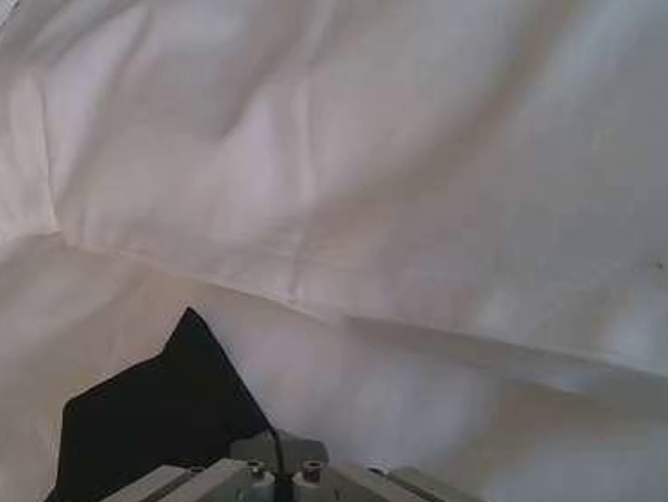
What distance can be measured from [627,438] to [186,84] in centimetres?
17.2

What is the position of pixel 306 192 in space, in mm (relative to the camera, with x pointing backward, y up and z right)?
(-195, 16, -8)

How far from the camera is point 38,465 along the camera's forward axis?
0.32 m

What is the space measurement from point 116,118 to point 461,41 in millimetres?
156

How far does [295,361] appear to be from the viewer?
225 mm

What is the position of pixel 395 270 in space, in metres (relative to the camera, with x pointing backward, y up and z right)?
(-0.167, -0.005, 0.014)

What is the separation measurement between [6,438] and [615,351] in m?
0.33

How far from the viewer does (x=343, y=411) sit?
20.3cm

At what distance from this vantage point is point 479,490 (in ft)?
0.54

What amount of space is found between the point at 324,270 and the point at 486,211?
2.00 inches

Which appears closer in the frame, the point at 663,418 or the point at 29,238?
the point at 663,418

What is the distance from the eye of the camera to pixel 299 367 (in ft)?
0.73

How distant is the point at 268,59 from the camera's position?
213 millimetres

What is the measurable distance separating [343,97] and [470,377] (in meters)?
0.08

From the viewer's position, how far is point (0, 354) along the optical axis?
1.354 ft

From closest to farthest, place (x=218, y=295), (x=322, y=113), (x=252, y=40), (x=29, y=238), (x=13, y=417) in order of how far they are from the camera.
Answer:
(x=322, y=113), (x=252, y=40), (x=218, y=295), (x=13, y=417), (x=29, y=238)

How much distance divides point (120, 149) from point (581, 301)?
0.19 m

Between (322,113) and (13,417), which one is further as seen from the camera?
(13,417)

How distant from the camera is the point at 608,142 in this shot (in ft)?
0.44

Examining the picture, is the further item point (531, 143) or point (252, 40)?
point (252, 40)

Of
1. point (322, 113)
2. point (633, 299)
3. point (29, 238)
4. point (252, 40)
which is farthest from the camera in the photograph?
point (29, 238)

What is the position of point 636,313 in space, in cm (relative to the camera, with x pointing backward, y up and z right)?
(-12.7, -1.1, 5.1)

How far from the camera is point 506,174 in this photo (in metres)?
0.15
